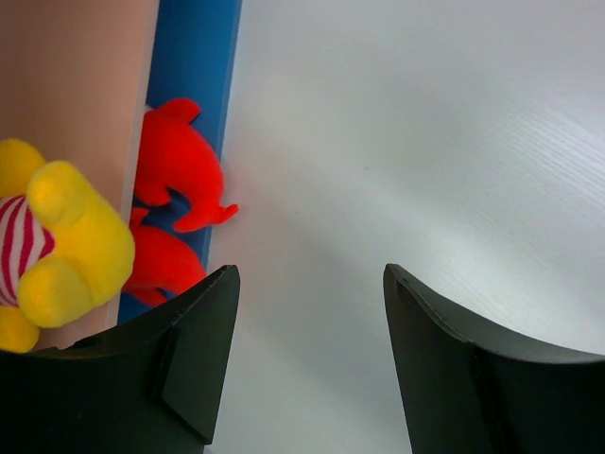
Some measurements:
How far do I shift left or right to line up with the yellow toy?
Left by 15.1 centimeters.
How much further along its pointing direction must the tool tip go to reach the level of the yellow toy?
Around 5.6 centimeters.
